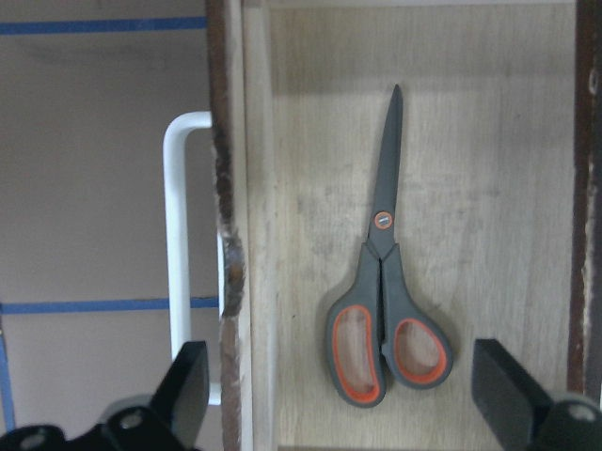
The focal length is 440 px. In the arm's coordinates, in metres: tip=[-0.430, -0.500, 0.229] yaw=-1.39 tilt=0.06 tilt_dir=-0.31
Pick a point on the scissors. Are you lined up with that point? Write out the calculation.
Scissors: at (374, 323)
Going straight down, the gripper lands at: (319, 309)
Offset right in the picture: about 0.033 m
Offset up in the picture: about -0.007 m
Picture right, in the arm's axes = (cos(yaw), sin(yaw)) = (cos(-1.39), sin(-1.39)) = (0.180, -0.984)
Picture up, in the arm's axes = (-sin(yaw), cos(yaw)) = (0.984, 0.180)
Move = offset right * picture right + offset up * picture up = 0.033 * (0.180, -0.984) + (-0.007) * (0.984, 0.180) = (-0.001, -0.034) m
Goal = tip + move = (-0.430, -0.500) + (-0.001, -0.034) = (-0.431, -0.534) m
Distance to move = sqrt((-0.001)^2 + (-0.034)^2) = 0.034 m
Lined up (within 0.02 m)? 0.034 >= 0.02, so no
